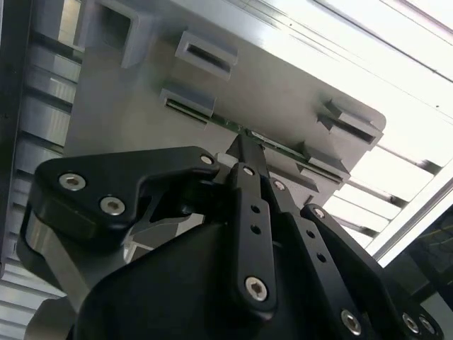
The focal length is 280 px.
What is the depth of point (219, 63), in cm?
17.0
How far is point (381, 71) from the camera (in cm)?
19.6
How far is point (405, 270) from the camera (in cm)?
150.9
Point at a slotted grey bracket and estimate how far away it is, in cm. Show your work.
Position in the image: (117, 24)
Edges: (77, 24), (149, 39)
Apparent size = sqrt((149 - 77)^2 + (39 - 24)^2) = 74 px
True size: about 4.0 cm
Distance = focal length * true size / apparent size = 280 * 4.0 / 74 = 15.1 cm
